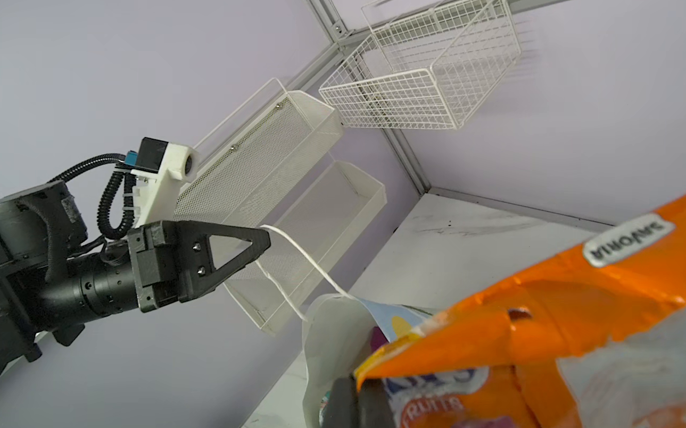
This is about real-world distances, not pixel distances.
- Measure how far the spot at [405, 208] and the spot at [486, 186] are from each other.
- ~23.6 centimeters
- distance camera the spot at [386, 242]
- Looks like 86.2 centimeters.
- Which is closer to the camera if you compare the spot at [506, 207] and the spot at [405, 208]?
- The spot at [506, 207] is in front.
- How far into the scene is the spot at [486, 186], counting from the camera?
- Roughly 75.4 centimeters.
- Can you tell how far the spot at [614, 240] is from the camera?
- Close to 10.3 centimeters.
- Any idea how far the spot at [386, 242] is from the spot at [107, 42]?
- roughly 64.4 centimeters
